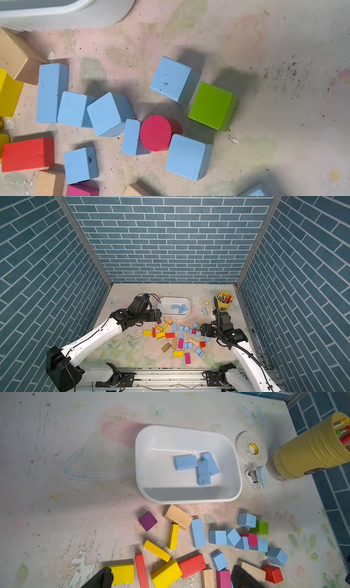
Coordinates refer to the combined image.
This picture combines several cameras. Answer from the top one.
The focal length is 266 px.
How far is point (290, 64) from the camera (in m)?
0.229
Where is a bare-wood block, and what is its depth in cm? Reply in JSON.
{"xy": [16, 56], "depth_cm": 29.3}
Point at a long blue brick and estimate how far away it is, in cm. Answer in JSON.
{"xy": [52, 92], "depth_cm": 29.0}
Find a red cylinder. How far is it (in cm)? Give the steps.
Position in the image: (158, 132)
Edges: (145, 147), (168, 119)
Size in the image = sqrt((168 - 145)^2 + (147 - 119)^2) = 36 px
Actual size ≈ 3.1 cm
Depth = focal length * actual size / size in the image = 266 * 3.1 / 36 = 22.9 cm
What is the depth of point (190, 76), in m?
0.234
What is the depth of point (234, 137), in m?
0.238
